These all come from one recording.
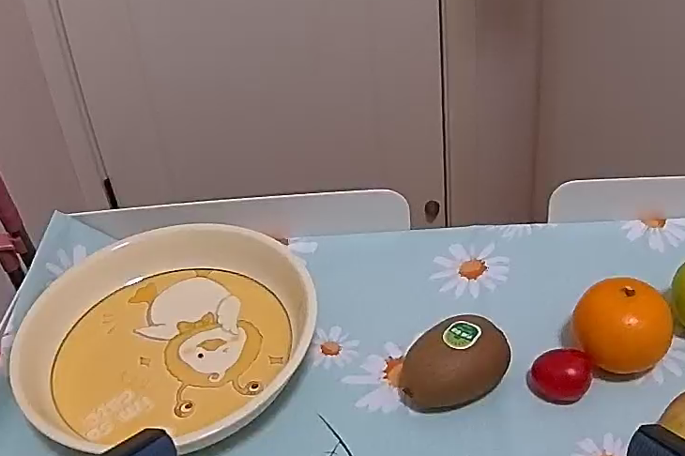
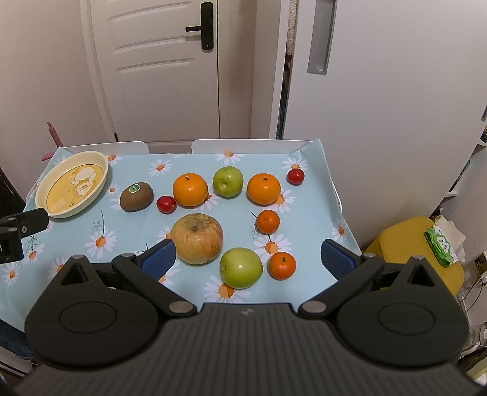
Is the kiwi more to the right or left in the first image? right
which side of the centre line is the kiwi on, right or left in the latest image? left
